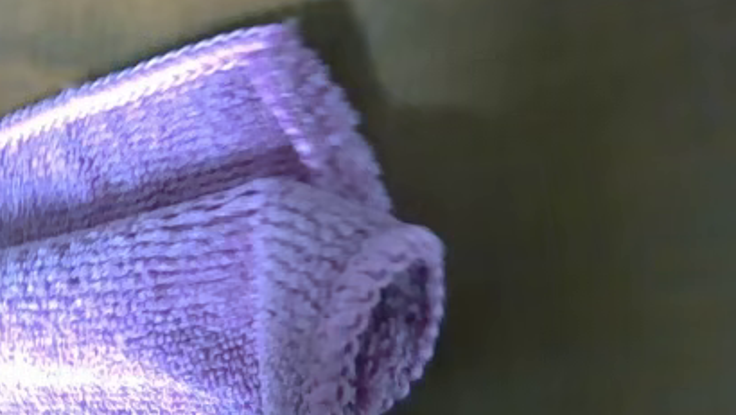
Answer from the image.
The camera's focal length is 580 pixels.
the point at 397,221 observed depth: 0.088 meters
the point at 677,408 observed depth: 0.083 meters
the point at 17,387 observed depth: 0.107 meters
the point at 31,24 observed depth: 0.101 meters
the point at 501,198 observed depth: 0.085 meters
